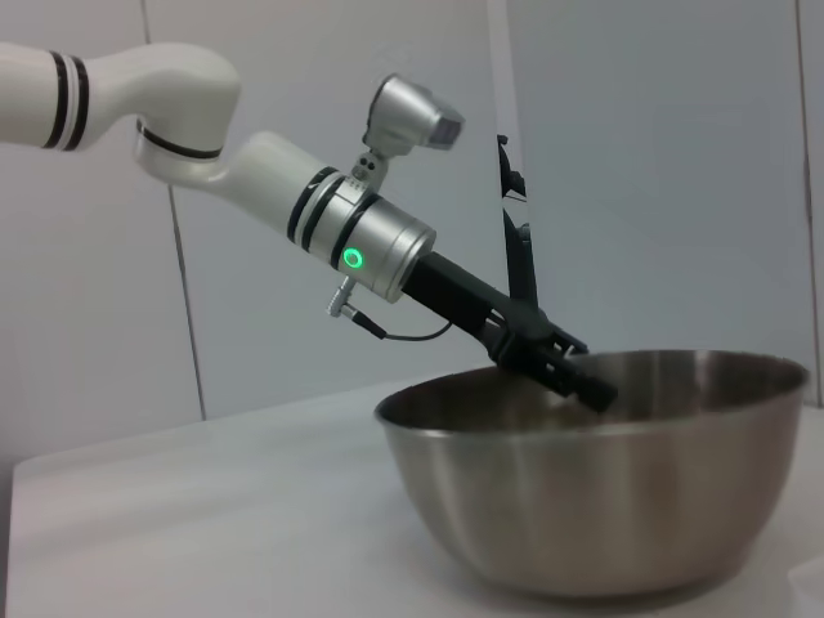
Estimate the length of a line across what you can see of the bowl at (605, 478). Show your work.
True size: about 19.2 cm
Opposite edges: (408, 493), (793, 456)
Size in pixels = sqrt((793 - 408)^2 + (493 - 456)^2) = 387 px
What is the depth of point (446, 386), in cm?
51.5
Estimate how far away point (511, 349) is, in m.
0.488
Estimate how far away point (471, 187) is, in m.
0.983
